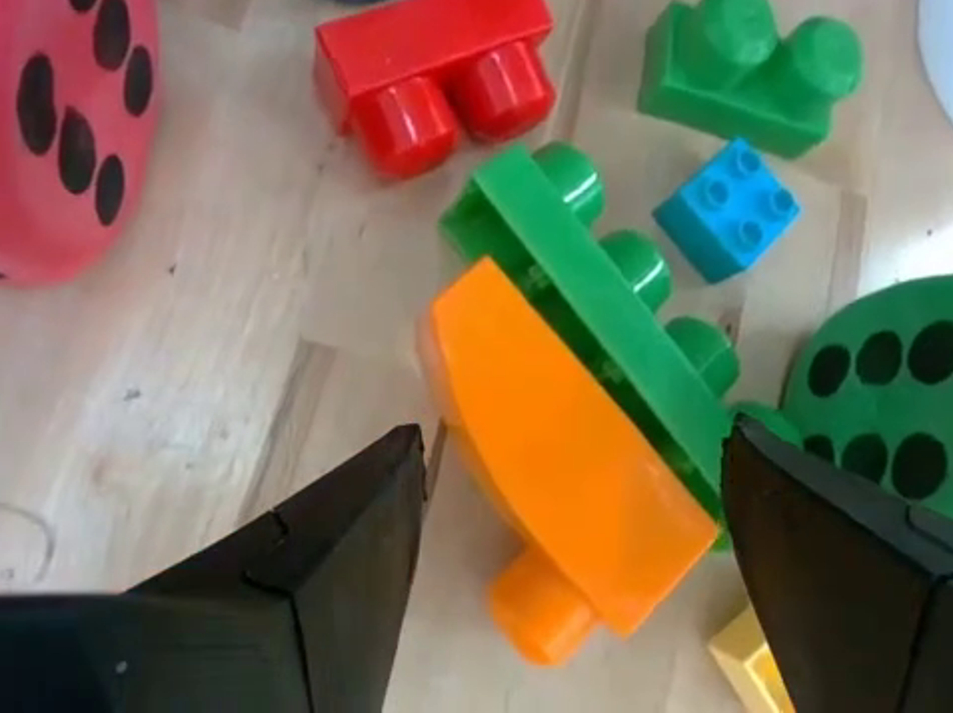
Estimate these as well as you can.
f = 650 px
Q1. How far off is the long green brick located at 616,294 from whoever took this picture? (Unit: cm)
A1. It's 16.8 cm away.

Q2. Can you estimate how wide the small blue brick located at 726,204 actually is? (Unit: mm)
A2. 37 mm, roughly.

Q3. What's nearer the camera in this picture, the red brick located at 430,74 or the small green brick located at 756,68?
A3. The red brick is the nearer one.

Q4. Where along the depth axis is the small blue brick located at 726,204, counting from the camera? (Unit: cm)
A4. Roughly 19.3 cm.

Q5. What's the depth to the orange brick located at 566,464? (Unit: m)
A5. Its depth is about 0.158 m.

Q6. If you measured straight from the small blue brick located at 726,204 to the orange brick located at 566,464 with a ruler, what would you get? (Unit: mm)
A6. The distance is about 94 mm.

